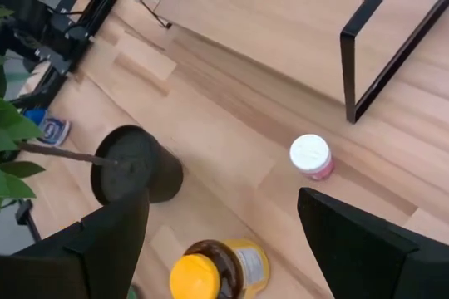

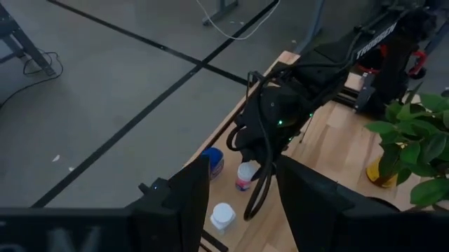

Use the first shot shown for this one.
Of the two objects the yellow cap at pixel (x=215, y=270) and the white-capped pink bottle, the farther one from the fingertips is the white-capped pink bottle.
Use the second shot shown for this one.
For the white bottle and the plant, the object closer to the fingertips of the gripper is the plant.
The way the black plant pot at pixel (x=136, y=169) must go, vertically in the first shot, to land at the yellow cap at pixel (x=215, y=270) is down.
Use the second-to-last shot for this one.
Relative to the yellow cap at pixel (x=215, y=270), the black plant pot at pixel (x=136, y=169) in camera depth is farther.
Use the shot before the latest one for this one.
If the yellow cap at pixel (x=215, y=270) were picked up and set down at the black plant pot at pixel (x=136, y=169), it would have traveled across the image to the left.
